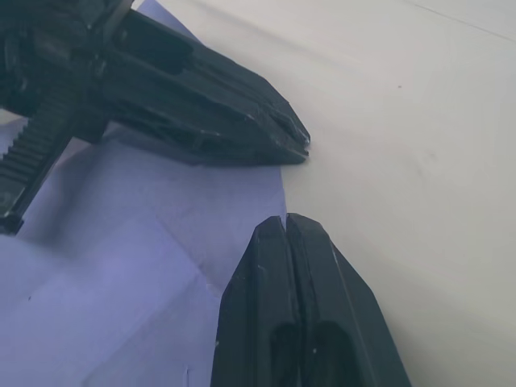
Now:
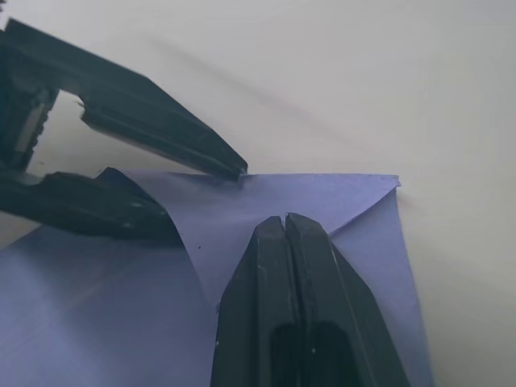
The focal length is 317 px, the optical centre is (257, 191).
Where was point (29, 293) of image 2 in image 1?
out of view
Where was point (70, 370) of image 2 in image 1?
out of view
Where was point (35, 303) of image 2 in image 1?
out of view
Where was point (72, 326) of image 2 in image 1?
out of view
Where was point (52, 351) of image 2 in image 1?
out of view
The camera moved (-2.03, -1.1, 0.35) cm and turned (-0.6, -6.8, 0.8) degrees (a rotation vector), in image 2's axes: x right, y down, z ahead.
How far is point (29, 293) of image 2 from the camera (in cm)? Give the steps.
Match in image 1: out of view, so can't triangulate
Estimated depth ≈ 9.8 cm
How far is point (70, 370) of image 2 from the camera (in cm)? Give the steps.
Match in image 1: out of view, so can't triangulate
Estimated depth ≈ 8.3 cm
